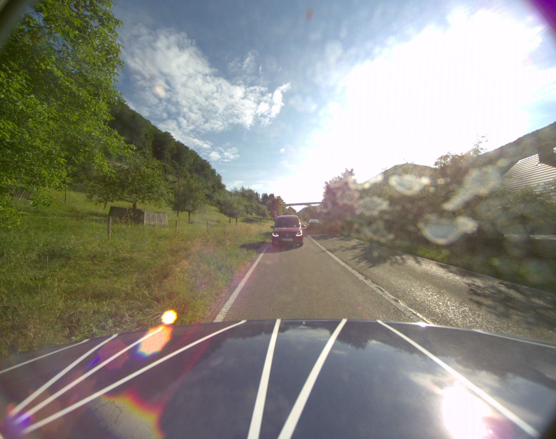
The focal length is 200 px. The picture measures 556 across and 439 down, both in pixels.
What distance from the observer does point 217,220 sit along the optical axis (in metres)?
38.4

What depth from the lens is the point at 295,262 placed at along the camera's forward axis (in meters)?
7.53

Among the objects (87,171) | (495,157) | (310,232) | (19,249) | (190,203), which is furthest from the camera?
(310,232)

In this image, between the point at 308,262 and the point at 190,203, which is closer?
the point at 308,262

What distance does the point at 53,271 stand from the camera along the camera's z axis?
4202 mm

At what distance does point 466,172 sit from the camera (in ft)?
45.7

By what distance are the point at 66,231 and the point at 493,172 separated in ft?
81.6

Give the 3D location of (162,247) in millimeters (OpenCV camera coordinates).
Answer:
(-4124, 924, 6932)

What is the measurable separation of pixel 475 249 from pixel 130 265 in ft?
41.1

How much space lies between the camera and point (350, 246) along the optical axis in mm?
10942

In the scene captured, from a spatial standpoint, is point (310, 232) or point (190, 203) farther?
point (310, 232)

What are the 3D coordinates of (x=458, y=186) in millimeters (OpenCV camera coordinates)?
(12465, -2464, 13586)

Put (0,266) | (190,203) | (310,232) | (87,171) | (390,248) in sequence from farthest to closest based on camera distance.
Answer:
(310,232) > (190,203) > (390,248) > (87,171) > (0,266)

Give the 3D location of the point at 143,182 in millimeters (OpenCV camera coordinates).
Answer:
(-8709, -2554, 12573)

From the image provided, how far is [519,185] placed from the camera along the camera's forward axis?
58.0ft

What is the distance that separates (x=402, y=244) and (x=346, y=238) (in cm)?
600

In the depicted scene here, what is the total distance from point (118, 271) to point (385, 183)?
912 inches

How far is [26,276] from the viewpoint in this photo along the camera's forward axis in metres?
3.82

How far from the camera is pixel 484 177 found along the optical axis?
1446cm

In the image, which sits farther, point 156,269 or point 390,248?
point 390,248

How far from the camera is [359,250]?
31.3 feet

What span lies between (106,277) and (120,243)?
240 cm

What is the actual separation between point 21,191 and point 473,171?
2161 centimetres
